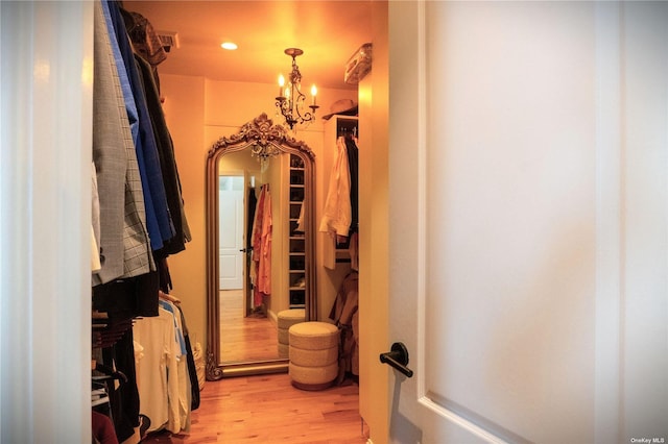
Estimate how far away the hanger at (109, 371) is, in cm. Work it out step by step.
Endpoints: (91, 363), (127, 381)
Physical span ≈ 12.9 cm
Span in pixels = √((127 − 91)² + (381 − 363)²) = 40 px
Focal length ≈ 380 px
Distance = focal length × physical span ÷ span in pixels = 380 × 12.9 ÷ 40 = 122.5 cm
